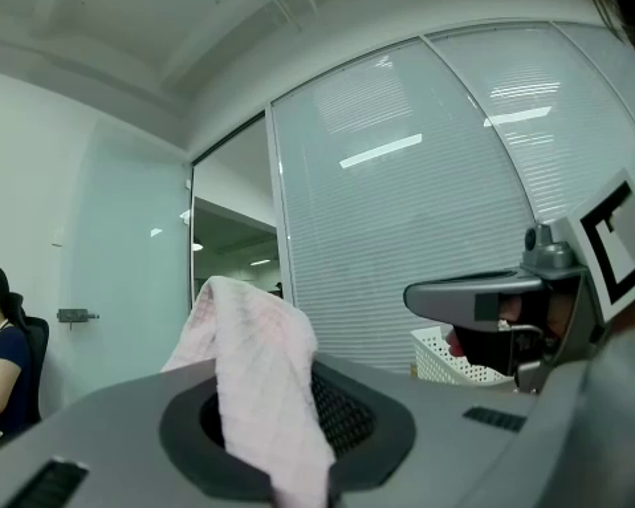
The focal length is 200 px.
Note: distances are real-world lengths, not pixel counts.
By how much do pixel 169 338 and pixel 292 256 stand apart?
1.129m

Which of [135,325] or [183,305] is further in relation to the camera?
[183,305]

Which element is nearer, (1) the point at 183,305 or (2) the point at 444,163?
(2) the point at 444,163

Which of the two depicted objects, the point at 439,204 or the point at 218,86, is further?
the point at 218,86

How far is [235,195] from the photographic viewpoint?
229.2 centimetres

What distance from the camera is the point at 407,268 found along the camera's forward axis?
0.796 m

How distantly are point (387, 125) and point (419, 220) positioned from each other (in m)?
0.498

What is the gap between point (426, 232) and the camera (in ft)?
2.564

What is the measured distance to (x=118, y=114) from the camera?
999 millimetres

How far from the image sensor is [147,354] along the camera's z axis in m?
0.966

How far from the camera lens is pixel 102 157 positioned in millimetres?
813

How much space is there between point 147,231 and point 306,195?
1.174m

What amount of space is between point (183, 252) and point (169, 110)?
1624 mm

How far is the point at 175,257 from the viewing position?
1315 mm

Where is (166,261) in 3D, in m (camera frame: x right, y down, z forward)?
(-1.124, 0.058, 1.235)

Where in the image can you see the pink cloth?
(256, 346)

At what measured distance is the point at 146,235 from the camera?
43.77 inches

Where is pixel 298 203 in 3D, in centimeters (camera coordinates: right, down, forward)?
(-9.3, -26.4, 102.5)
